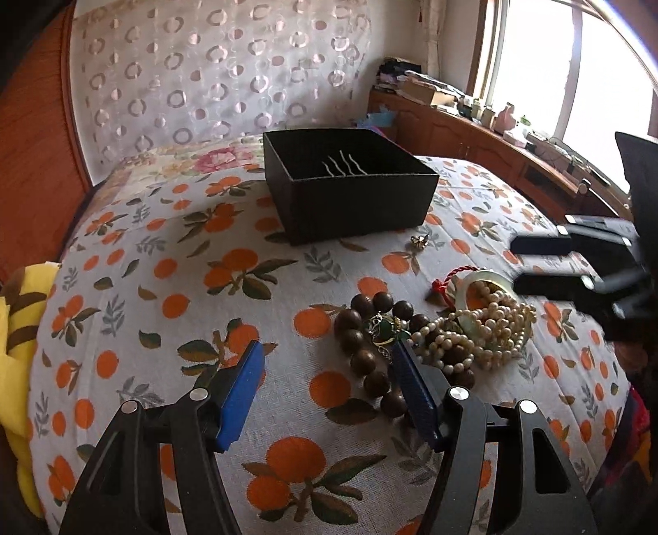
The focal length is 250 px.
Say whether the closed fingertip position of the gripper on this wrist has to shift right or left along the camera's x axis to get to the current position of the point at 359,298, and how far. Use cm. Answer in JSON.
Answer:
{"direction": "right", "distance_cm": 1.9}

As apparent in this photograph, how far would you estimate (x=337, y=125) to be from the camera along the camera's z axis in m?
1.918

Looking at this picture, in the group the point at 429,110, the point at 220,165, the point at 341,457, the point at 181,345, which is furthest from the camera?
the point at 429,110

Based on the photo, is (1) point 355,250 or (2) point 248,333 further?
(1) point 355,250

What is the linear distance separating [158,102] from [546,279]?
7.138ft

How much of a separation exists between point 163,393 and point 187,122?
2.064 metres

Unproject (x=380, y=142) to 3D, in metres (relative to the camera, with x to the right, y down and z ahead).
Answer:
(0.058, -0.152, 0.247)

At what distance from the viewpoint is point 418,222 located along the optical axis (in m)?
0.221

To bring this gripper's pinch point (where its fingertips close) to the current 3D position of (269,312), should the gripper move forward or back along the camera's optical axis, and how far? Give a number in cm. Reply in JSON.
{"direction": "forward", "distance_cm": 2.2}

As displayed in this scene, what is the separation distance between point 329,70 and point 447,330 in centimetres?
219.2

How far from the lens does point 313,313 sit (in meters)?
0.155

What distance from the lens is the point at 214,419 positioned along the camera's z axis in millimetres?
67

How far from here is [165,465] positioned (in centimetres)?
8.2

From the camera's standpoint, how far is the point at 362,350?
5.14 inches

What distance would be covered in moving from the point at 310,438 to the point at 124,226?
0.872ft

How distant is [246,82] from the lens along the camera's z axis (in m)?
1.394

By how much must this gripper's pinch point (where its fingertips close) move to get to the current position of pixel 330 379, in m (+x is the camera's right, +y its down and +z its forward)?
(0.001, 0.018, -0.003)

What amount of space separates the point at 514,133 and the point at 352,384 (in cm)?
161.3

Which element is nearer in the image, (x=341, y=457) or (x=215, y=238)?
(x=341, y=457)

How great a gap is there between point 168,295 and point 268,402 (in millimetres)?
103

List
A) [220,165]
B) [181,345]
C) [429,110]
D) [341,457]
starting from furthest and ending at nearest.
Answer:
[429,110] > [220,165] > [181,345] > [341,457]

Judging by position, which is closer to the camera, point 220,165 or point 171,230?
point 171,230

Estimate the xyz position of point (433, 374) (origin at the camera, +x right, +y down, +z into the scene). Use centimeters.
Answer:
(4.0, 3.6, 8.7)

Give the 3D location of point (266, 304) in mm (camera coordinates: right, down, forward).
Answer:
(-39, 16, 156)

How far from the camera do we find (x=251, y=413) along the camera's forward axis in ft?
0.362

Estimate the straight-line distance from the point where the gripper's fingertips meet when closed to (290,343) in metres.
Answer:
0.023

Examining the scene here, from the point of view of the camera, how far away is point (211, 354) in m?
0.129
